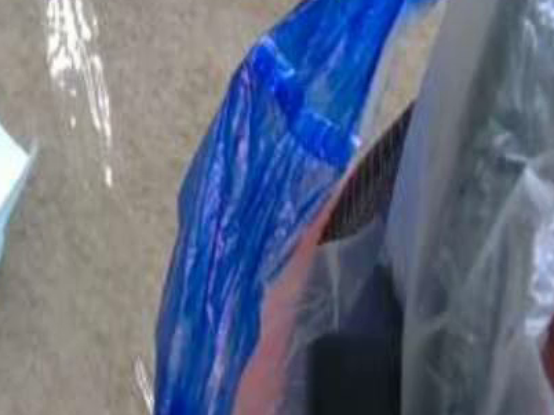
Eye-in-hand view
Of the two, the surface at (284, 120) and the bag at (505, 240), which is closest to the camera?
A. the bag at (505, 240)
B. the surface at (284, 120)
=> A
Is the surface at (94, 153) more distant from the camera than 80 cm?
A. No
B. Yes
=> A
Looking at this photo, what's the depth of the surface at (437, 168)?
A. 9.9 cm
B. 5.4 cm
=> A
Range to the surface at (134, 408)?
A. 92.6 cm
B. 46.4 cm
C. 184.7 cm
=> B
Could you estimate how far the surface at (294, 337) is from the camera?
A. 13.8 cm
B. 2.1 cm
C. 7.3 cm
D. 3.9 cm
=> A
